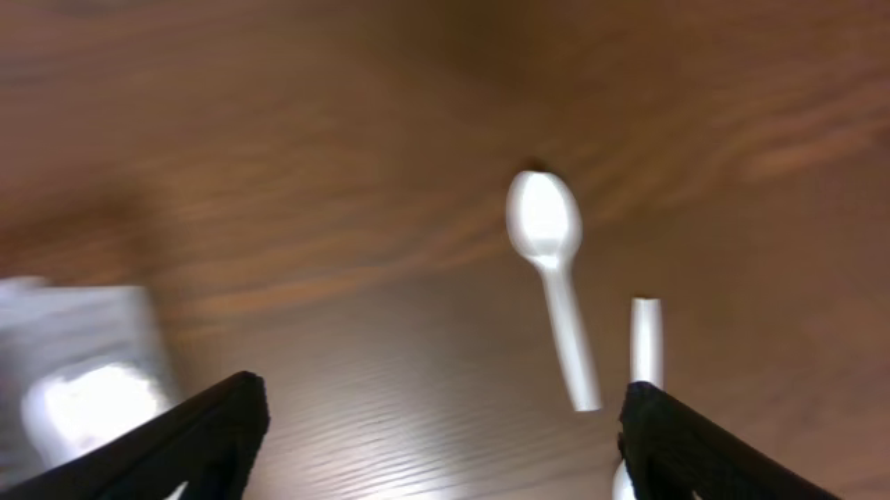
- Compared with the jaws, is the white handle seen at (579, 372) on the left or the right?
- Right
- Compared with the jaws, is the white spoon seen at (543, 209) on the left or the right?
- Right
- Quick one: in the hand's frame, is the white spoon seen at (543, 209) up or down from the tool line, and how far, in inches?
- 1.3 inches down
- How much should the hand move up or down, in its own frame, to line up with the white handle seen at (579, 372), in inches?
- 5.4 inches down
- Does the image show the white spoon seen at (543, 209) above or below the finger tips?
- Above
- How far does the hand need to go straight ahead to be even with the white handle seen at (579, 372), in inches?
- 7.0 inches
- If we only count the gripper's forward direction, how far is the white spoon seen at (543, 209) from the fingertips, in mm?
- 220 millimetres
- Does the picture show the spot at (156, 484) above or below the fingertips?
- Below
